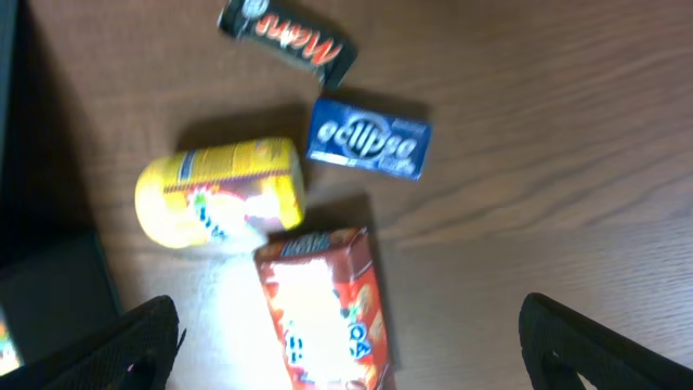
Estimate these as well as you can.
Vertical direction from the gripper's centerline to the dark candy bar @ x=318, y=49 in wrist view: Up.
the blue packet @ x=362, y=139 left/right of gripper: Right.
tool tip to the dark candy bar @ x=318, y=49 along axis: 16 cm.
